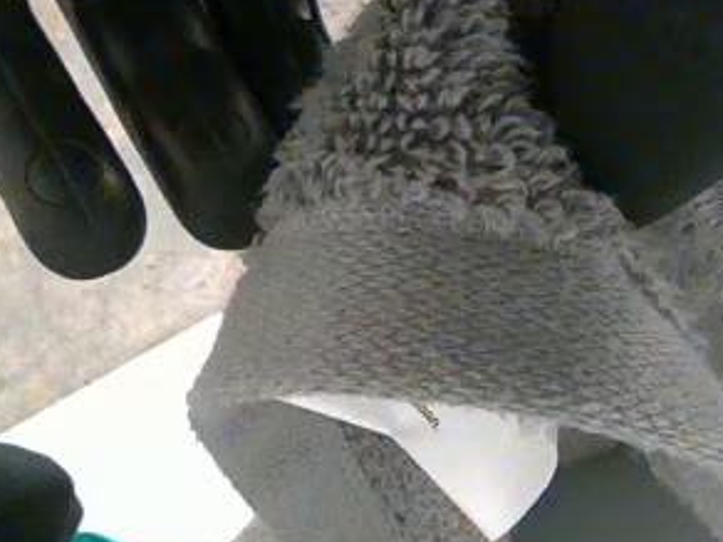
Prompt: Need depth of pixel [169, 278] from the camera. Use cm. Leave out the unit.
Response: 65.1

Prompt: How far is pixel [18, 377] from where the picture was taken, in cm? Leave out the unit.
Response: 62.3

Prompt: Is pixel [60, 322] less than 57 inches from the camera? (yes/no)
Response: yes

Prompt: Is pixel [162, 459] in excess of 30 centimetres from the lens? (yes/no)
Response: yes

